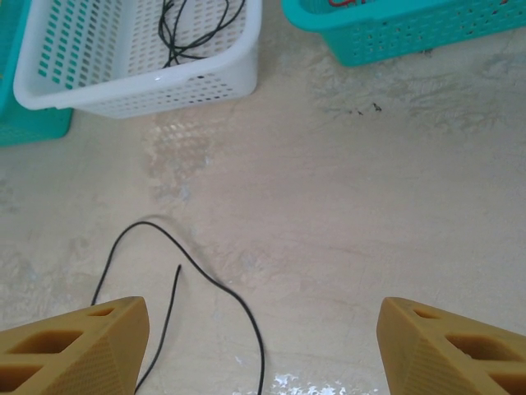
(1) Which way should the gripper drift, right or left, to steer clear of the teal basket at <364, 32>?
Solution: left
(2) If this photo were rotated 180 degrees, would the white basket at <94, 55> end up left of centre?
Solution: no
